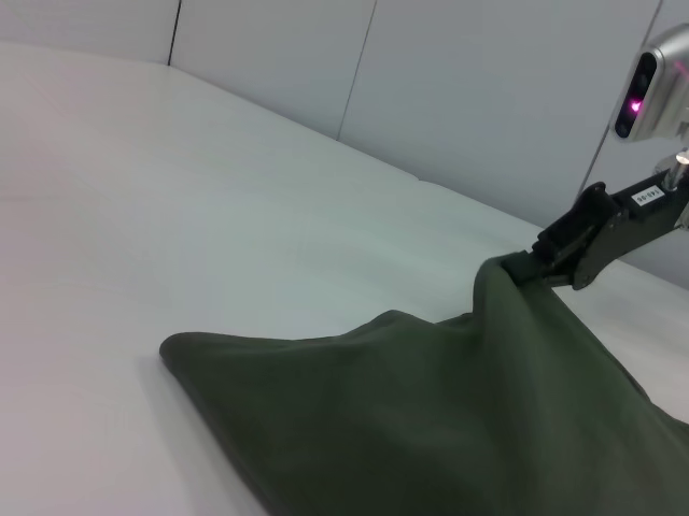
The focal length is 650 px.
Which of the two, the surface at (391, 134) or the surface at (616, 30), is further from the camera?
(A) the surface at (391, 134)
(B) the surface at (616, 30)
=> A
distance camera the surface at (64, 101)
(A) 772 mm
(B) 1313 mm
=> A
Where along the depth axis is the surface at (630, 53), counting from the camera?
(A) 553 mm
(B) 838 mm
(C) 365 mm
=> B
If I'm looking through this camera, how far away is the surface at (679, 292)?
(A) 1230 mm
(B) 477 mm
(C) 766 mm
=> C
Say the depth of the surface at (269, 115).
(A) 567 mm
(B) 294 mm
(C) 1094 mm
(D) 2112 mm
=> C
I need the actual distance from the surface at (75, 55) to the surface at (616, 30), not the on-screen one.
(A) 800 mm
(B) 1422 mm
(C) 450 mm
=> A
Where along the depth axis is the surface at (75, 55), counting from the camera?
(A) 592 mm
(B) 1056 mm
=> B
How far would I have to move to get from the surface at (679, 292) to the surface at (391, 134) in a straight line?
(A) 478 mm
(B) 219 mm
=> A
